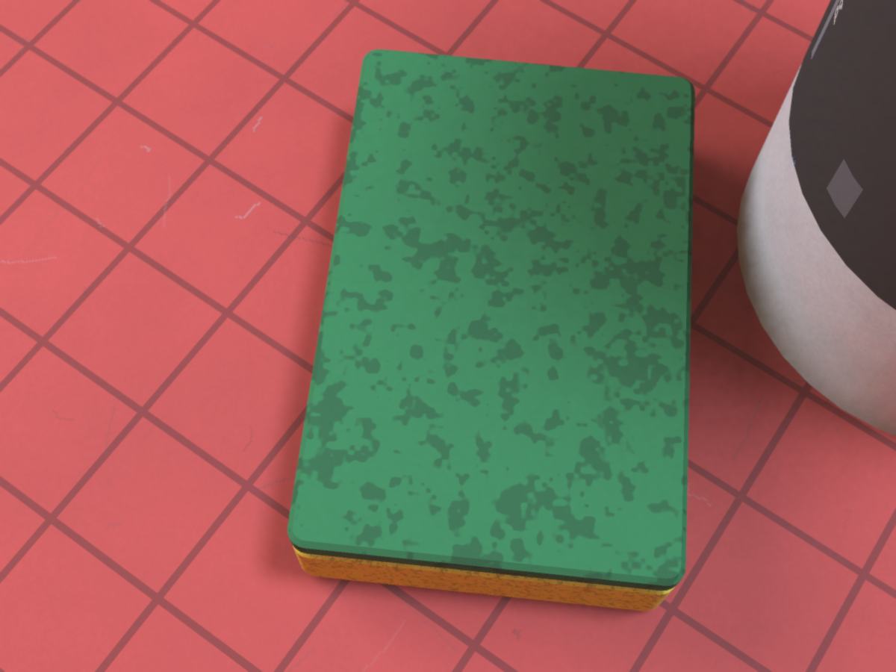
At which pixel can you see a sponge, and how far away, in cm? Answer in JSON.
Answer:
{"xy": [505, 336], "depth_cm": 21.5}

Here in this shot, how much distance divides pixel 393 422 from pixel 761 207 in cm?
8.6

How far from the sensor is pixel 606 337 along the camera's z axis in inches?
8.47

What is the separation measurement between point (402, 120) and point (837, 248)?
0.086 meters

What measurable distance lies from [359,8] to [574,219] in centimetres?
8.6

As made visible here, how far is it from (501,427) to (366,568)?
1.36 inches

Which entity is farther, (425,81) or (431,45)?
(431,45)

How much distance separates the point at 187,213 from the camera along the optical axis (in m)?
0.252

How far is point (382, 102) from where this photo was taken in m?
0.235

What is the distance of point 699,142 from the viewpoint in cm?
26.2

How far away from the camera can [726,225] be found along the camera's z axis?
25.3cm

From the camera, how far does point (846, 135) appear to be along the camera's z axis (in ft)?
0.622

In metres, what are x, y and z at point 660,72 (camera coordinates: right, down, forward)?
(0.048, -0.060, 0.269)

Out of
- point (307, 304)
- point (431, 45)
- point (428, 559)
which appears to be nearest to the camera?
point (428, 559)

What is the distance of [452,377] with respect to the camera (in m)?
0.211

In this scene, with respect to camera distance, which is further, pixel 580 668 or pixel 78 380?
pixel 78 380

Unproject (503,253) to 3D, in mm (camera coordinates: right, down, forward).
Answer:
(10, -15, 222)

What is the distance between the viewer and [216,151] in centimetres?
25.9
